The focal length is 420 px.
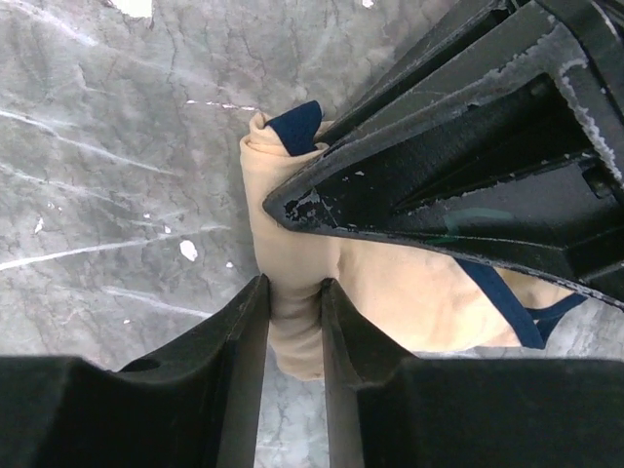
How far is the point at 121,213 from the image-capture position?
13.6 cm

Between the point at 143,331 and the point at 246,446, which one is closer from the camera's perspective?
the point at 246,446

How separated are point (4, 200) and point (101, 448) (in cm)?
12.0

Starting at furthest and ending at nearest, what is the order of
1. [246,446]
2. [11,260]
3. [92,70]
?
[11,260] > [92,70] > [246,446]

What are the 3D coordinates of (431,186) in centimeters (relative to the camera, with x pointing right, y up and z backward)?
(3.0, 1.2, -10.7)

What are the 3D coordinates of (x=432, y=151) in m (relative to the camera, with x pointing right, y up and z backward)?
(0.029, 0.020, -0.101)

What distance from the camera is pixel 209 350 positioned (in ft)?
0.267

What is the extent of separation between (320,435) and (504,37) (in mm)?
194

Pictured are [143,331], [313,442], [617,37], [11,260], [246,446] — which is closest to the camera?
[617,37]

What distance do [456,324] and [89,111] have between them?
0.146m

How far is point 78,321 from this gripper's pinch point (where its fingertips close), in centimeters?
7.9

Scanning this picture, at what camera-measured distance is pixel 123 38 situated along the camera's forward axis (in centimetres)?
11.3

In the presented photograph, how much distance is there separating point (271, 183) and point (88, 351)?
0.099 meters

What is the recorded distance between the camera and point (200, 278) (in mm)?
154

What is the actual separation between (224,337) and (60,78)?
86 mm

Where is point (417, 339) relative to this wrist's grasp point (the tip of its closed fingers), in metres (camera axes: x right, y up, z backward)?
(0.048, -0.023, -0.016)

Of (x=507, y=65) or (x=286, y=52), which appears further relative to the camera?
(x=286, y=52)

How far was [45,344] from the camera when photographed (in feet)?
0.502

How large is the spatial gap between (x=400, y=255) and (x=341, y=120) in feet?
0.189

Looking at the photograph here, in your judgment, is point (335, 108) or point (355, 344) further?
point (335, 108)

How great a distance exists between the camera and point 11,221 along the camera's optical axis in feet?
0.426

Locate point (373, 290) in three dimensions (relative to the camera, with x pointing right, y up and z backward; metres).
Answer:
(0.022, -0.020, -0.154)

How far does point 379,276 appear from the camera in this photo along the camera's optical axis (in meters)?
0.153

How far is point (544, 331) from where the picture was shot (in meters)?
0.179

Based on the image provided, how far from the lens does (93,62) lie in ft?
0.374

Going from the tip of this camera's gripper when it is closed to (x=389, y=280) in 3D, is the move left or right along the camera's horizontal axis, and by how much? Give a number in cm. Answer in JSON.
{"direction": "right", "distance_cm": 3.5}

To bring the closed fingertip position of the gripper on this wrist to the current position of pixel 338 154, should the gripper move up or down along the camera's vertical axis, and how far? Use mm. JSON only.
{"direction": "up", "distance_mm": 38}
